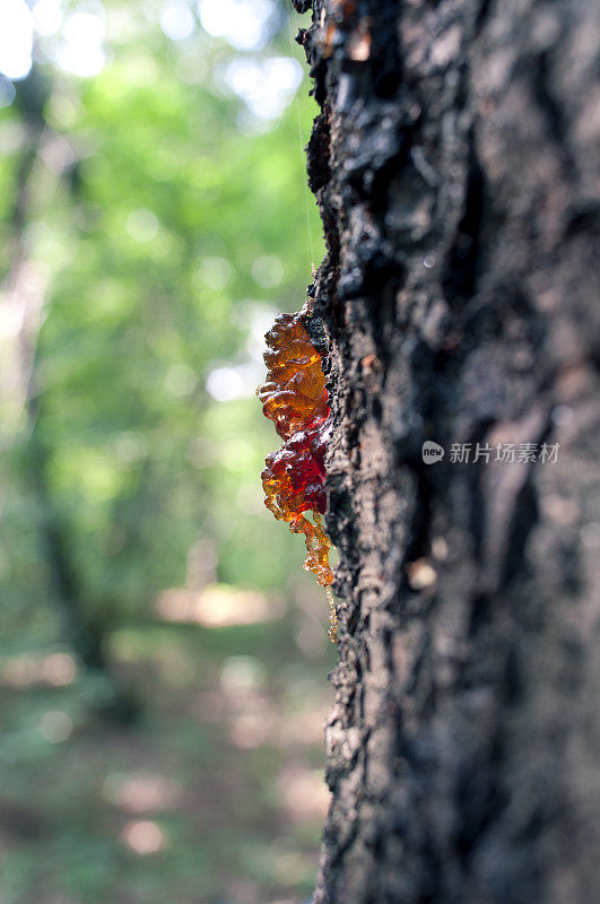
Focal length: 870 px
In real life, the amber resin drip is about 2.8 in long.
The breadth of the amber resin drip is about 0.5 in.
From the viewpoint of this photo, the amber resin drip is 7.1 in away.
